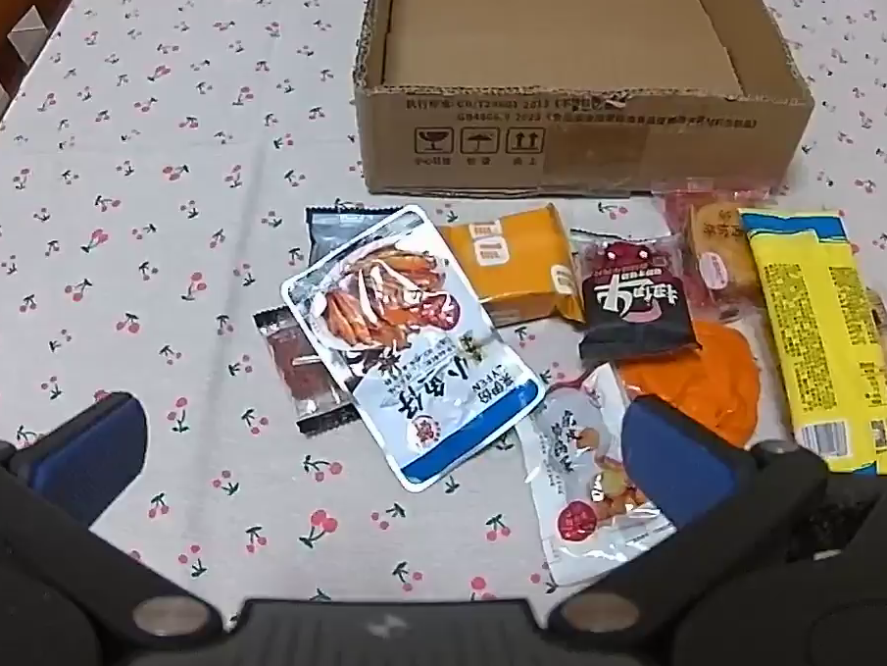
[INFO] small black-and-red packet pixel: (x=635, y=305)
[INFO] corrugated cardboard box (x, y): (x=581, y=148)
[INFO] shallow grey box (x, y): not in this picture
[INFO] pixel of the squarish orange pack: (x=513, y=261)
